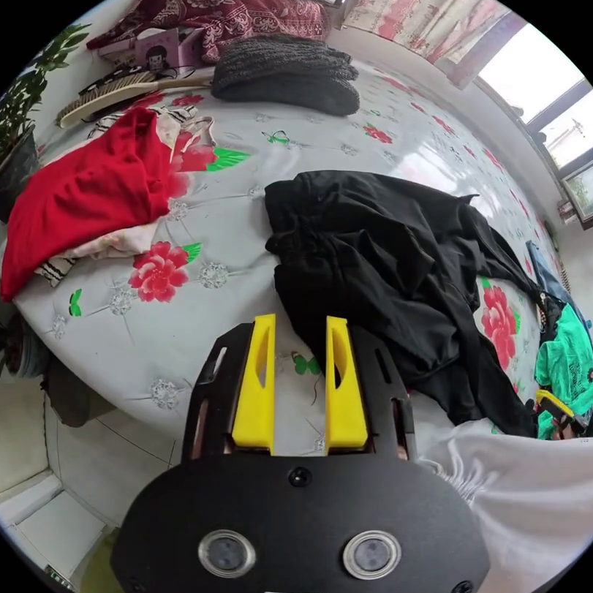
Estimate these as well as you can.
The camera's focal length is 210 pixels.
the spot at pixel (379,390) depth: 2.8in
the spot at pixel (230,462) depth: 1.7in
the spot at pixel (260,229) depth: 8.2in
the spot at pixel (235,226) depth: 8.0in
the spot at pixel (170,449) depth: 5.0in
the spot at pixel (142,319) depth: 6.1in
